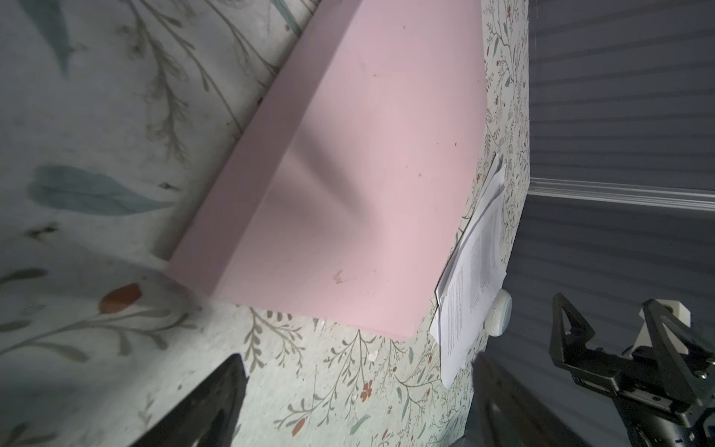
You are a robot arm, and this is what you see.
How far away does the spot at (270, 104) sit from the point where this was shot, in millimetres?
approximately 105 millimetres
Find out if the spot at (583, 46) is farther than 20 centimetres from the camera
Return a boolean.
true
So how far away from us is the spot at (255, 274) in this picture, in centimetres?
approximately 9.5 centimetres
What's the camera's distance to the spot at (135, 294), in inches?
approximately 3.4 inches
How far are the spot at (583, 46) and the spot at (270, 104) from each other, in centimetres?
approximately 65.2 centimetres
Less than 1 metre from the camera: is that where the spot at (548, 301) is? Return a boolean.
true
